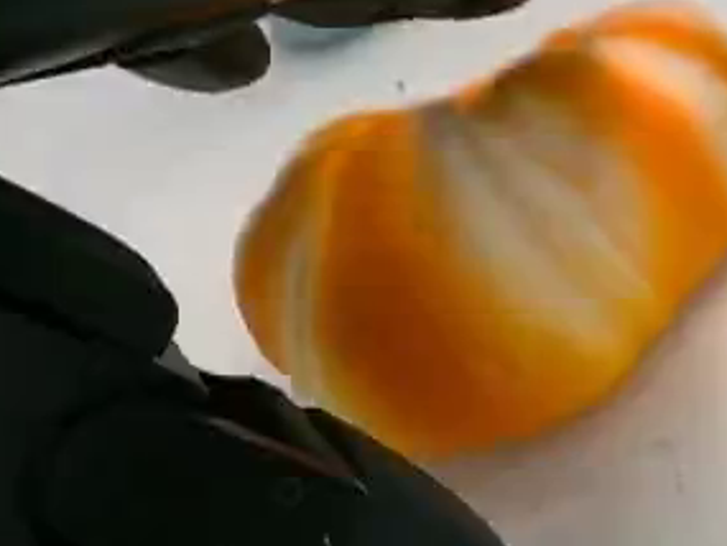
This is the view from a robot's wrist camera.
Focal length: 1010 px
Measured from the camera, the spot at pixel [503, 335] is 6 inches away.
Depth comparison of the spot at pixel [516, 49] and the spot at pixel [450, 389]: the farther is the spot at pixel [516, 49].
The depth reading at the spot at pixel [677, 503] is 6 inches.
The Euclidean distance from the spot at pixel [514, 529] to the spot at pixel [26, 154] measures 12 inches.
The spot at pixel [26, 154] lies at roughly 16 inches from the camera.
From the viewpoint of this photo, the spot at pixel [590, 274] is 6 inches away.
